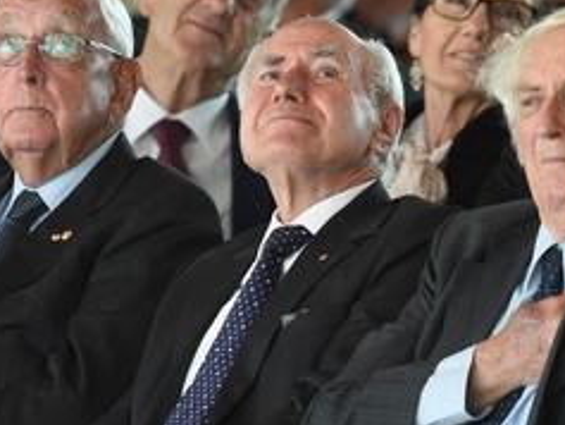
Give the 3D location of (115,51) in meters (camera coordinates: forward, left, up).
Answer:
(10.17, 0.32, 0.31)

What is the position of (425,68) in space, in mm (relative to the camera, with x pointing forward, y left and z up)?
(11312, -307, 309)

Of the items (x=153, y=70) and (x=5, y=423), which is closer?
(x=5, y=423)

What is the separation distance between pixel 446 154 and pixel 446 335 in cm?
242

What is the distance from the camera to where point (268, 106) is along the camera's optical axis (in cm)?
952

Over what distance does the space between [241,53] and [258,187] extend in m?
0.74

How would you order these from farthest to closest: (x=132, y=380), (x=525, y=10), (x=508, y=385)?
1. (x=525, y=10)
2. (x=132, y=380)
3. (x=508, y=385)

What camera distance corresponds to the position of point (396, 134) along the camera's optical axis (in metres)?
9.80

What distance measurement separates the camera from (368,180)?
963 centimetres

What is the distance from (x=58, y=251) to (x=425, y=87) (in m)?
1.77

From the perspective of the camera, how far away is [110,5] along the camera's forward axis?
10.3 meters

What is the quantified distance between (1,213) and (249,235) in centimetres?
65

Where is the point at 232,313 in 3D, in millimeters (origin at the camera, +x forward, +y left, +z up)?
(9293, 88, -178)

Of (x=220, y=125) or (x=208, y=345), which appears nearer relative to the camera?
(x=208, y=345)

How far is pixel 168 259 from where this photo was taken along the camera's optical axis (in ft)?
32.2

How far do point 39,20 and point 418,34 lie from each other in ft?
5.10

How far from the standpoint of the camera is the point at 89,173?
9.97 meters

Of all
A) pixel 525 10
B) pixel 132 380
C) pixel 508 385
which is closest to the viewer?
pixel 508 385

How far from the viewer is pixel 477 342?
8.37 metres

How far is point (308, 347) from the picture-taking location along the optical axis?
9063 millimetres

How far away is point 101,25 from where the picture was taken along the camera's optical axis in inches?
400

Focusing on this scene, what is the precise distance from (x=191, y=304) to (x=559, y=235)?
1144mm
